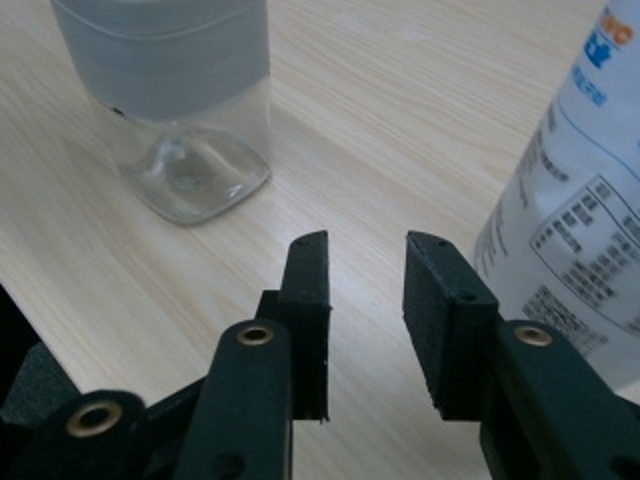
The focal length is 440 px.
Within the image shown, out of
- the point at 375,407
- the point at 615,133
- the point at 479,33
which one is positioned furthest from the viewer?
the point at 479,33

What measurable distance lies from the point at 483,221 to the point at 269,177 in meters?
0.12

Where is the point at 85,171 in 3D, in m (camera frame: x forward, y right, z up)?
(0.245, -0.131, 0.039)

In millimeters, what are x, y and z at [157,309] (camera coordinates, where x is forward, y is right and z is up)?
(197, -73, -31)

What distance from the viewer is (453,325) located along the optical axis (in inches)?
2.94

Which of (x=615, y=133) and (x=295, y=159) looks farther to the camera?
(x=295, y=159)

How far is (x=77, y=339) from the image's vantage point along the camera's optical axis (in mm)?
187

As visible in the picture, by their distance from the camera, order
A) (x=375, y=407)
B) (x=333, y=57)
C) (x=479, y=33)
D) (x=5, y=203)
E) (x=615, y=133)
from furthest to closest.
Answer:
(x=479, y=33)
(x=333, y=57)
(x=5, y=203)
(x=375, y=407)
(x=615, y=133)

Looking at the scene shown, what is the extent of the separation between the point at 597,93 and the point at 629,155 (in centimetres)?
1.6

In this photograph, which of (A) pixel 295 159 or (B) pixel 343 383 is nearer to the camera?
(B) pixel 343 383

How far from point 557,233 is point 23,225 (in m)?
0.24

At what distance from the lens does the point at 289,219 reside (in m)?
0.23

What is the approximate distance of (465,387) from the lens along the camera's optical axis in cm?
7.8

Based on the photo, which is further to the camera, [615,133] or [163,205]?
[163,205]

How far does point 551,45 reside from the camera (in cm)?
37.4

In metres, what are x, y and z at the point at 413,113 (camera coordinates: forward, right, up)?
(0.299, 0.064, 0.088)

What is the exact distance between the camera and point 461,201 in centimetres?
25.0

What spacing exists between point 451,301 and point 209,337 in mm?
139

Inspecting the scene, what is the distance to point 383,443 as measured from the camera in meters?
0.17

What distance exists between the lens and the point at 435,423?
17.4 centimetres

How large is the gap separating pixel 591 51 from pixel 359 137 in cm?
18.7

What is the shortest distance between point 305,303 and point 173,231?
166mm

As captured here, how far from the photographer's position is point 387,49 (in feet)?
1.14
